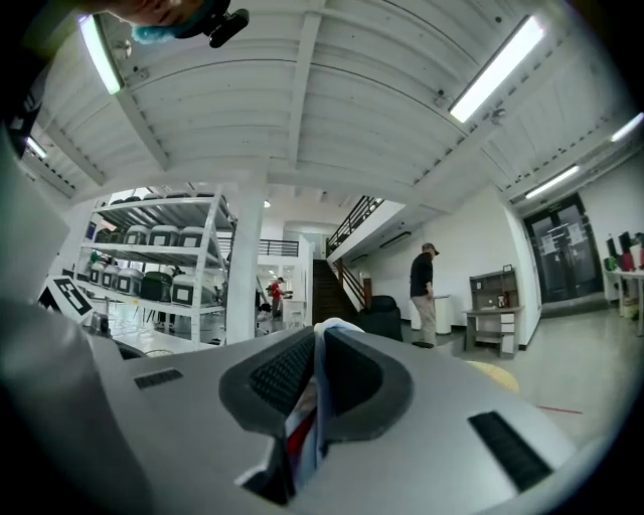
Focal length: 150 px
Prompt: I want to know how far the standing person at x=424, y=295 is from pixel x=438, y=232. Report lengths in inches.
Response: It's about 85.2 inches.

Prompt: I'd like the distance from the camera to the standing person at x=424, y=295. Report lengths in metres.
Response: It's 1.729 metres away.

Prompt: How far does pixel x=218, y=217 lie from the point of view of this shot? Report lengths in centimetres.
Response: That's 127.4 centimetres.

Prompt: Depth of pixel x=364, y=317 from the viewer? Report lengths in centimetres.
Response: Looks like 149.0 centimetres.

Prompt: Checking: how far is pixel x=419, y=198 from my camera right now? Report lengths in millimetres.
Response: About 2321 millimetres.

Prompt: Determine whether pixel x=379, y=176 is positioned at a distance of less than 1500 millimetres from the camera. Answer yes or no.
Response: No

